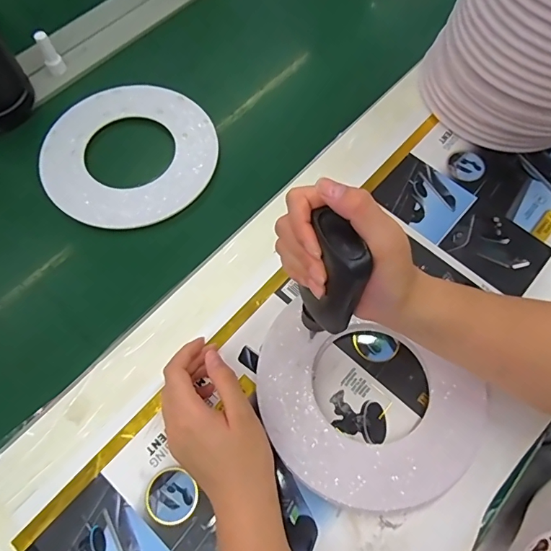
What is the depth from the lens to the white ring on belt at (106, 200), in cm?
49.6
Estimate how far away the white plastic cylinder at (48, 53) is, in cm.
52.8
